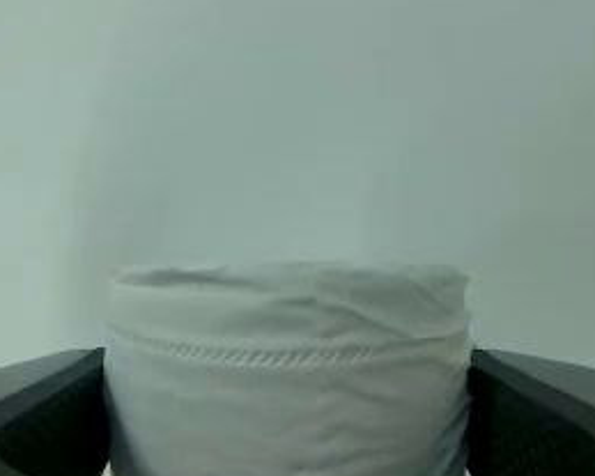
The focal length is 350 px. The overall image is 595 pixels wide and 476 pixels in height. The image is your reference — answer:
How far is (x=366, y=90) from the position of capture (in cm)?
14.8

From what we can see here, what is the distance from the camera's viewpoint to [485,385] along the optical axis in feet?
0.227

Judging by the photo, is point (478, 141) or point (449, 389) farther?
point (478, 141)

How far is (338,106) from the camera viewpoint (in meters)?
0.151

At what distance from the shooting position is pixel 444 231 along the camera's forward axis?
14.2 centimetres

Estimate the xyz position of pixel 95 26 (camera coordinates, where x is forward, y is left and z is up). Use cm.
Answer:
(18.6, 13.9, 14.0)

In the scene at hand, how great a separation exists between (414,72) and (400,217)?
6.7 cm

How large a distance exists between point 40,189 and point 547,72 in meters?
0.295

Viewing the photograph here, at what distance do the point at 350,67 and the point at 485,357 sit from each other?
132mm

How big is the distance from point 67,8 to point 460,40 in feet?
0.889

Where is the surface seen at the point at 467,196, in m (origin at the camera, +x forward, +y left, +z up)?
(0.139, -0.072, 0.016)

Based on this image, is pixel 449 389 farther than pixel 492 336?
No

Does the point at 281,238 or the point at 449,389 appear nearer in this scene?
the point at 449,389

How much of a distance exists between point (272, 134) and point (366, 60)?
0.057 meters

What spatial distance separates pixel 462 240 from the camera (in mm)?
140

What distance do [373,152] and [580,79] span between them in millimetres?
106

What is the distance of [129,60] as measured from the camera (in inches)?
6.98

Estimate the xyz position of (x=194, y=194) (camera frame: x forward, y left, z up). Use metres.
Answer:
(0.166, 0.051, 0.021)

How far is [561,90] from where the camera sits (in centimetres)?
12.7

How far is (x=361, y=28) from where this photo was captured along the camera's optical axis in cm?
14.7

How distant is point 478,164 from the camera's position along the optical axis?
0.138m
